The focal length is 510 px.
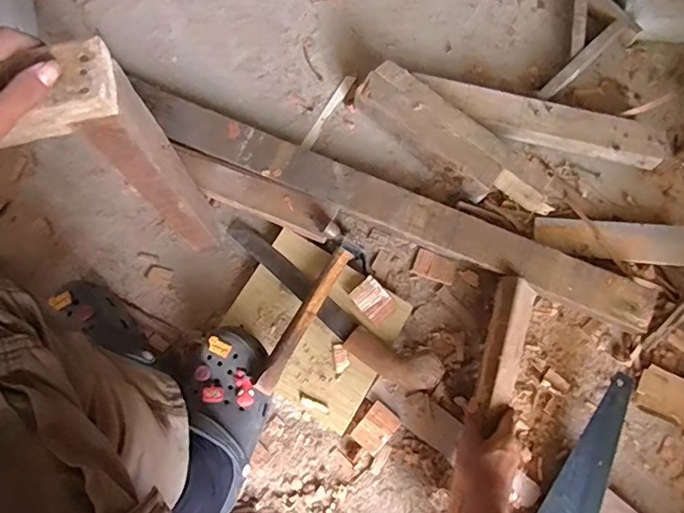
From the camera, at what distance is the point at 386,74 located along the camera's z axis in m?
0.77

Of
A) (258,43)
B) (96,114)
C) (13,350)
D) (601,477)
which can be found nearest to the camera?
(13,350)

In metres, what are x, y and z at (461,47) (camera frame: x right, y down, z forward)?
(0.203, -0.355, 0.862)

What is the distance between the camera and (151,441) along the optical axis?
0.46 meters

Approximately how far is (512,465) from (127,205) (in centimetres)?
64.1

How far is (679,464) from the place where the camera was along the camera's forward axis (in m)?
0.72

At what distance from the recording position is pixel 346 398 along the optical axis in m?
0.70

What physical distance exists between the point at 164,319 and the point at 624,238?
69.3cm

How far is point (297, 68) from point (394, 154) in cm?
22.1

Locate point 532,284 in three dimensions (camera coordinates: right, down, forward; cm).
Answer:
(27.3, 4.0, 73.1)

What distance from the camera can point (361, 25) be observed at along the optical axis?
2.781 ft

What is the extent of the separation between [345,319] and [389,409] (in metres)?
0.14

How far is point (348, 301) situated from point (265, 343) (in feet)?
0.43

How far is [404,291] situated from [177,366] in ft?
1.13

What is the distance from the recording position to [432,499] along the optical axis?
694 mm

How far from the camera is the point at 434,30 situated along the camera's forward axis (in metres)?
0.86

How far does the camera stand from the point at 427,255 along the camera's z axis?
2.513 feet

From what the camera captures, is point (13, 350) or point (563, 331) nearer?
point (13, 350)

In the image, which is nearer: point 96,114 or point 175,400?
point 96,114

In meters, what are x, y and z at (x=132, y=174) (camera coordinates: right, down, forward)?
(-0.207, -0.081, 0.500)

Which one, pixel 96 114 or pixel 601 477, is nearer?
pixel 96 114

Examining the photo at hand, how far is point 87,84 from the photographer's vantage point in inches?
15.45

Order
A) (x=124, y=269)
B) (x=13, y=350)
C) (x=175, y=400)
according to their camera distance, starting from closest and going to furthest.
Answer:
(x=13, y=350)
(x=175, y=400)
(x=124, y=269)
